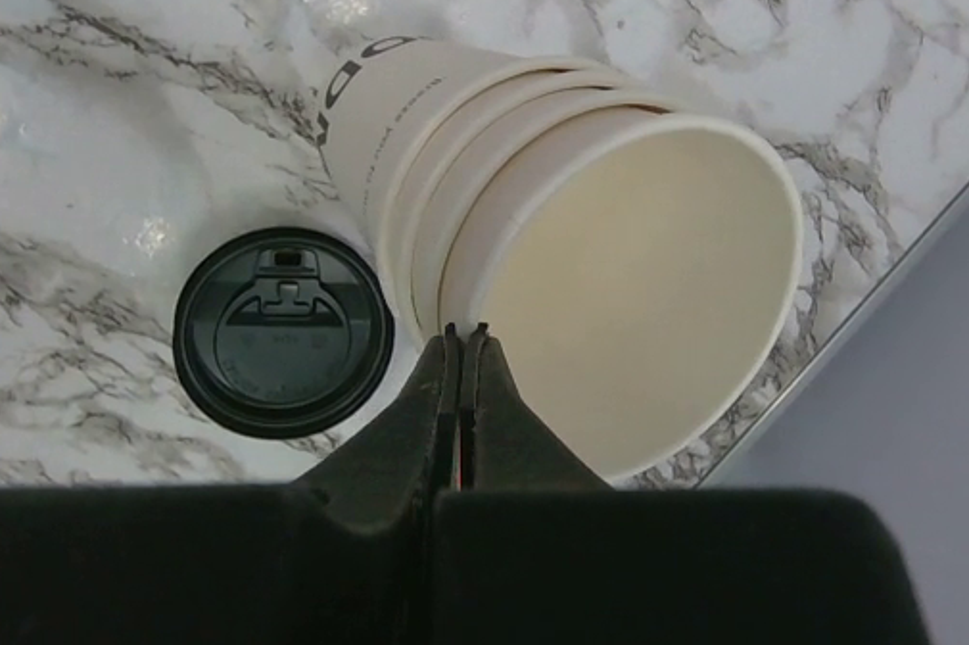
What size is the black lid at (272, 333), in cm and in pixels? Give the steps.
True size ~ 9.2 cm
Opposite edges: (173, 333), (392, 333)
Apparent size = 392 - 173 = 219 px
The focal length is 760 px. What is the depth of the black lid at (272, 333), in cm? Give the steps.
Depth = focal length * true size / apparent size = 760 * 9.2 / 219 = 31.9 cm
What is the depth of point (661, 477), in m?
0.45
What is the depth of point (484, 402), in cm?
10.5
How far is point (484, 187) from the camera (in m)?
0.15
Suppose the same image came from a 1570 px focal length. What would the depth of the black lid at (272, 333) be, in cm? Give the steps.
Depth = focal length * true size / apparent size = 1570 * 9.2 / 219 = 66.0 cm
